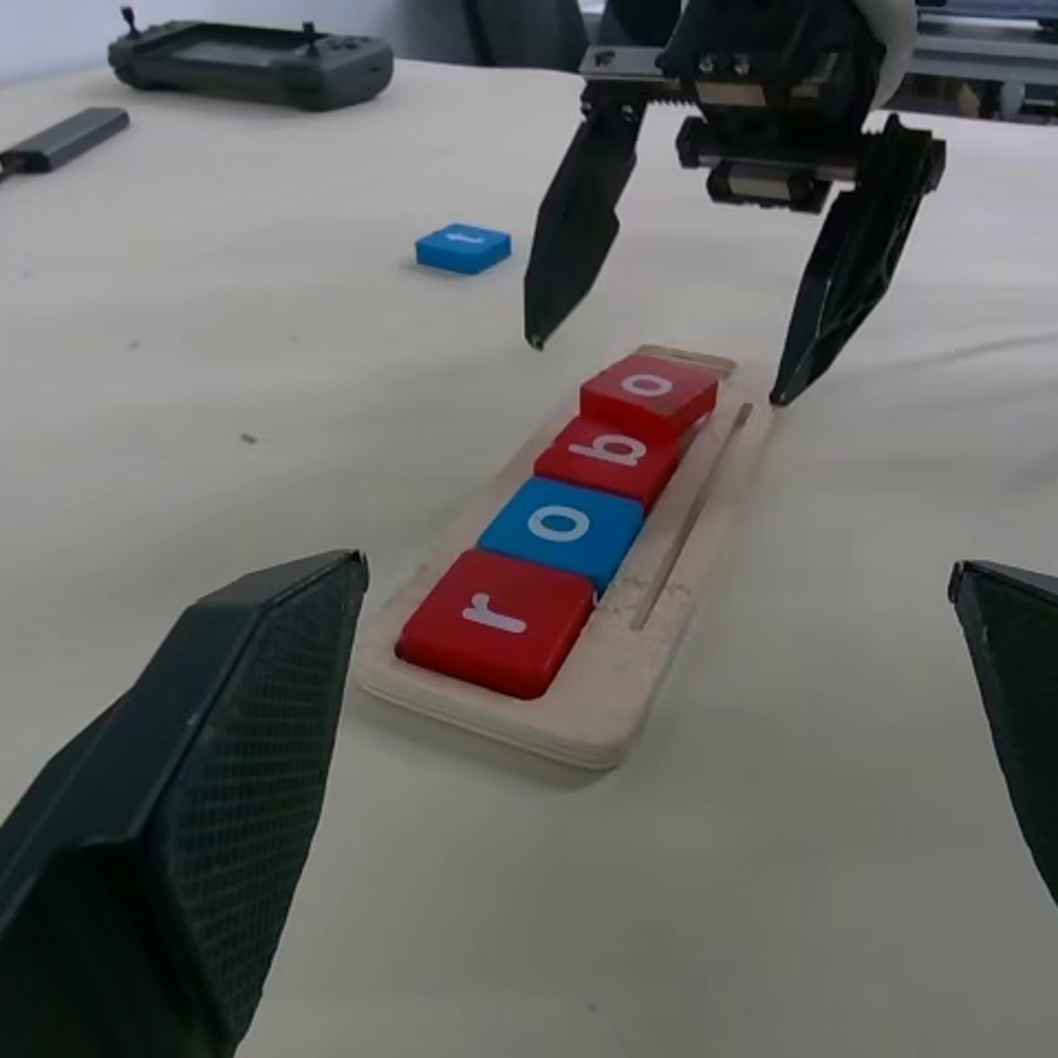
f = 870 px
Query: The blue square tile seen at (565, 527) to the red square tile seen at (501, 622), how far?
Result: About 3.6 centimetres apart.
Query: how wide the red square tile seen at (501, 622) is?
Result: It's about 3.3 centimetres across.
